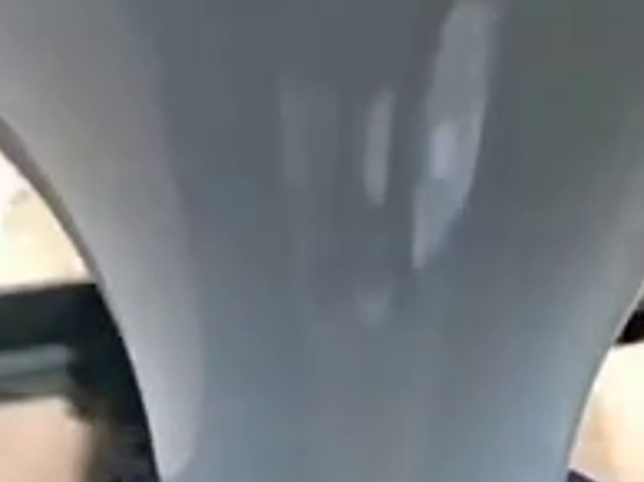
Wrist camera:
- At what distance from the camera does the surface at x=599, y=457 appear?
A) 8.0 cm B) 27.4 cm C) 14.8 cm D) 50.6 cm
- B)
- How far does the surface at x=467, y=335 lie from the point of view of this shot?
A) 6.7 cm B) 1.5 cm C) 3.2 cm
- A)
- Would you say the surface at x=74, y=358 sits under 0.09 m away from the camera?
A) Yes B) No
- B)
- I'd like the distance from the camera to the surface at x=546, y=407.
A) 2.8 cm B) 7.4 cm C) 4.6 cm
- B)
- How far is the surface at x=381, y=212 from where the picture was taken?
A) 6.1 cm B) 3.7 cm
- A)
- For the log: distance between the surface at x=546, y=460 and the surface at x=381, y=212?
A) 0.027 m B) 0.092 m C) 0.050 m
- A)
